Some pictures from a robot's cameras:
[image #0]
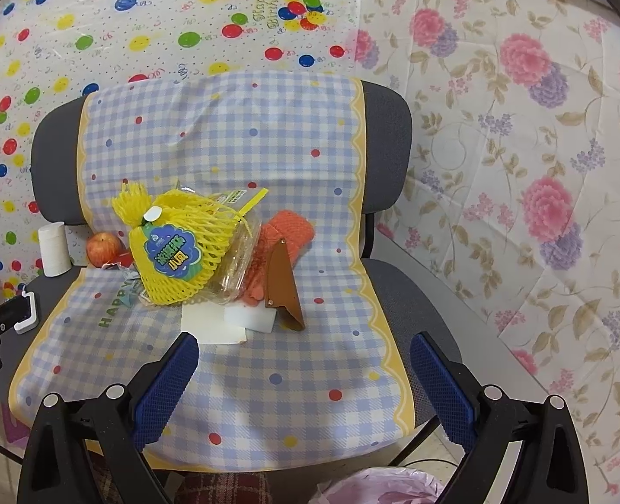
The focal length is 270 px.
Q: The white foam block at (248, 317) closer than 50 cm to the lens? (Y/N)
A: Y
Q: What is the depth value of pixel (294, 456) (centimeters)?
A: 23.2 cm
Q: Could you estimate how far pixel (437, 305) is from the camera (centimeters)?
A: 59.4 cm
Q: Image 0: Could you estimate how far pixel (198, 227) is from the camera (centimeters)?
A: 25.6 cm
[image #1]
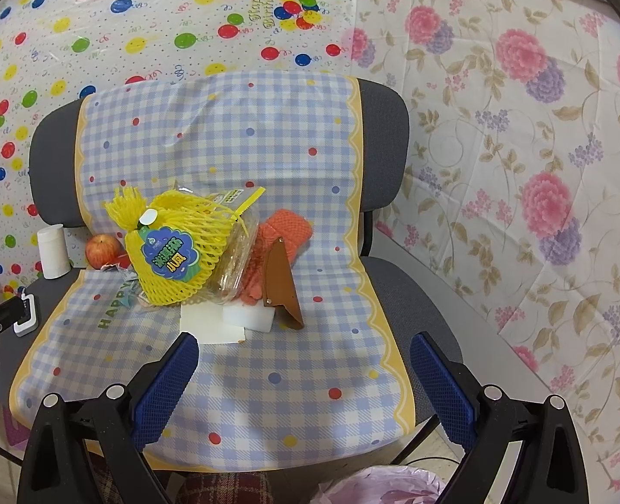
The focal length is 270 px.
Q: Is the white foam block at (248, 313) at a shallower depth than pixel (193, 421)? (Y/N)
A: N
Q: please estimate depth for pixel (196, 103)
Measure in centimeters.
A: 39.2 cm
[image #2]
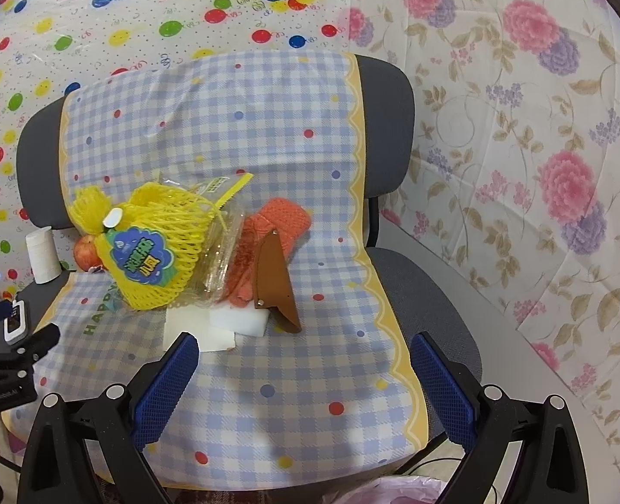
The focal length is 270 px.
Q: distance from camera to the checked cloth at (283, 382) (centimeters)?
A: 26.0 cm
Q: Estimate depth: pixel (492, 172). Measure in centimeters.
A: 38.2 cm
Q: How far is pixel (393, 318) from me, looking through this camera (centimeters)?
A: 33.5 cm
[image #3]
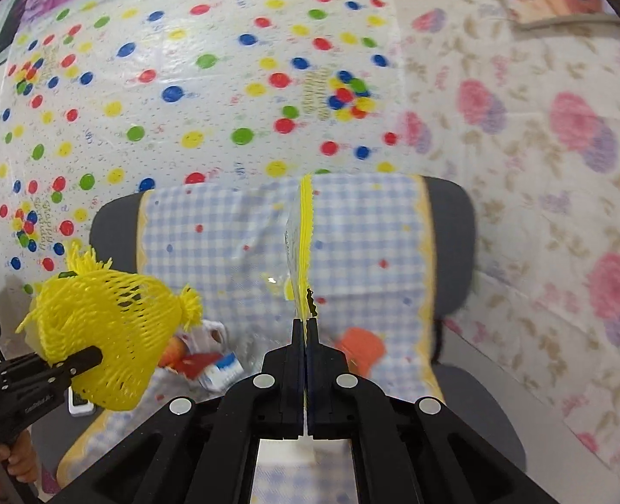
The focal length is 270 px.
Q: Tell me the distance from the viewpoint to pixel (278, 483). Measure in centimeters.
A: 23.3 cm
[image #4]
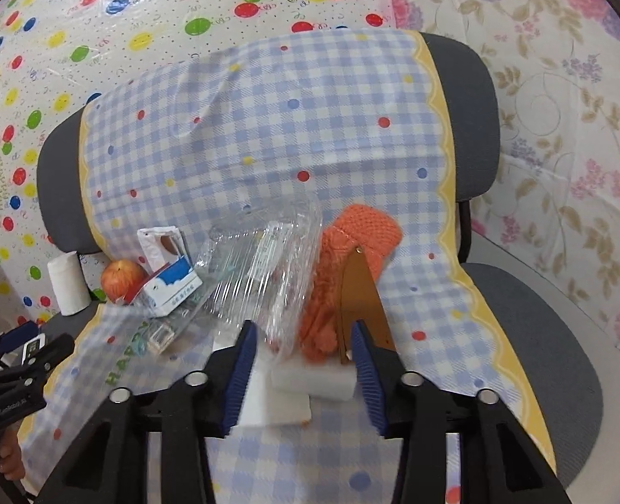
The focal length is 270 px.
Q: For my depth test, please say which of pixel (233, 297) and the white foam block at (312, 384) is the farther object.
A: Pixel (233, 297)
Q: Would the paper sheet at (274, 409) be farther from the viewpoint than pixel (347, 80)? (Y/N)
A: N
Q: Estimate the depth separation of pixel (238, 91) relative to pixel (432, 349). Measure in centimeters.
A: 6.3 cm
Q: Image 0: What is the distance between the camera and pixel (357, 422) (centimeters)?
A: 25.5 cm
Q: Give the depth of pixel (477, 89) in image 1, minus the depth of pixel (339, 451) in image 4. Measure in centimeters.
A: 21.6 cm
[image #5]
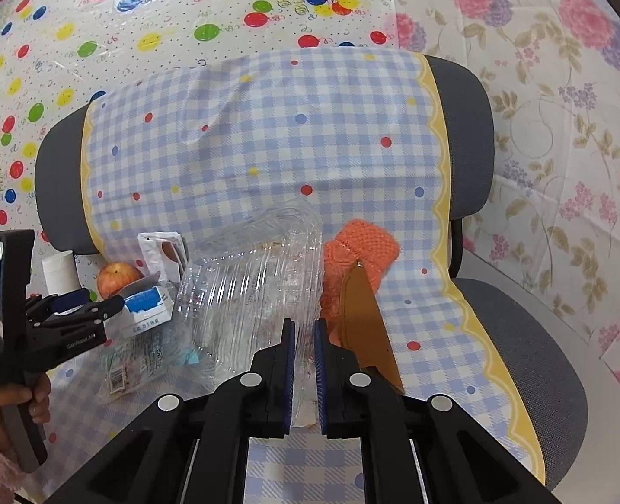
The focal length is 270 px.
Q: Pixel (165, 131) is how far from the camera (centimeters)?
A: 29.6 cm
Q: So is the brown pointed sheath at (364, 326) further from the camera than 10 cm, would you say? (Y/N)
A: Y
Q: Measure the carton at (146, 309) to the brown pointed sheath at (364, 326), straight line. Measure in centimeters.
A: 21.8 cm
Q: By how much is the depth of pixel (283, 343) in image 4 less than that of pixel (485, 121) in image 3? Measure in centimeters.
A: 25.3 cm
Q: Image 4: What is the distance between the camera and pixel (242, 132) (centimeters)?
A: 31.2 cm
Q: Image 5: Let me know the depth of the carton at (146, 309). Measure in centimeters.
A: 23.4 cm
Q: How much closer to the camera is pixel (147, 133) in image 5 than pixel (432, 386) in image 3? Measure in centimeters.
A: 9.6 cm
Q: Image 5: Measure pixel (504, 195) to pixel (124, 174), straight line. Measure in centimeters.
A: 65.7 cm
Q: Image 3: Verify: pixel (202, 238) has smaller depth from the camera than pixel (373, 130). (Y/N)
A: Y
